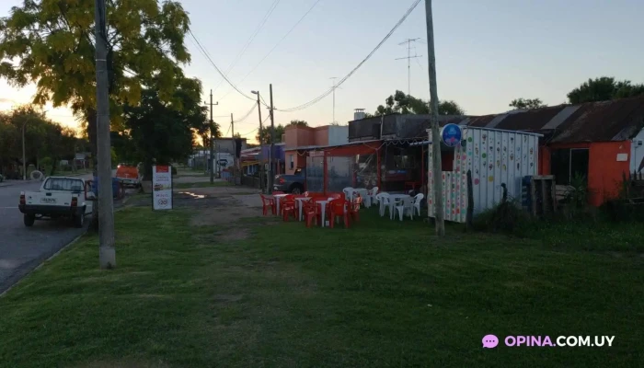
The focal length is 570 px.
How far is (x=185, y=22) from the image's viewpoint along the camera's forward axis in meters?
15.0

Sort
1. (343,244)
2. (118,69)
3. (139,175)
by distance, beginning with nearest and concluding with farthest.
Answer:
1. (343,244)
2. (118,69)
3. (139,175)

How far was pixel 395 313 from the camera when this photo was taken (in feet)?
20.5

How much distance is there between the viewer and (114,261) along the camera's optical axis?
962cm

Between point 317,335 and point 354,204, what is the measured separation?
10314mm

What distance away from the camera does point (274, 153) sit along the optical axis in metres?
40.7

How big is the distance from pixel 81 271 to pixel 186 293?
2827mm

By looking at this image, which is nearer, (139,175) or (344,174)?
(344,174)

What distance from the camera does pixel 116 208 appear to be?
25.5 m

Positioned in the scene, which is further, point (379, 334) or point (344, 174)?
point (344, 174)

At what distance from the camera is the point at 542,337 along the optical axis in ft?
17.6

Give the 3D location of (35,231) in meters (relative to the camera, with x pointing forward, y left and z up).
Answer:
(16.58, 8.40, -1.39)

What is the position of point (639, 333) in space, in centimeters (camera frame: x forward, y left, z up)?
(537, -302, -142)

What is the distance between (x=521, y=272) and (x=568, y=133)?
1095cm

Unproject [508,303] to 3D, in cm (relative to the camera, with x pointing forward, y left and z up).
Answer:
(657, -216, -138)

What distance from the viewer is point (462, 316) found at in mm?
6082

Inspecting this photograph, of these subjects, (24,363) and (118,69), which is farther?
(118,69)

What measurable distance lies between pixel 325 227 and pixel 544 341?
32.4 ft

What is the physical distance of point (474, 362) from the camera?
4.76m

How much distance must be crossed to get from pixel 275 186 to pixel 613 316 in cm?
2549

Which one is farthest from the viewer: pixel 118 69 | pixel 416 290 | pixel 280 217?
pixel 280 217

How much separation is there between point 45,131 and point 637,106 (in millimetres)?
62229

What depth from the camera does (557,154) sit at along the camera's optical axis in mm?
18281
